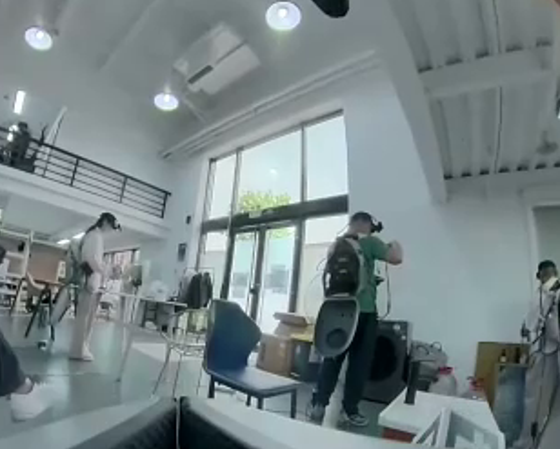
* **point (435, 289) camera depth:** 3.53 metres
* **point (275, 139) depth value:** 6.12 metres
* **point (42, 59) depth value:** 3.92 metres
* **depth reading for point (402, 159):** 4.27 metres
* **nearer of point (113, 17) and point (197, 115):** point (113, 17)
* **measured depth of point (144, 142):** 6.39 metres
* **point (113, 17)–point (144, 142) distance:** 3.07 metres
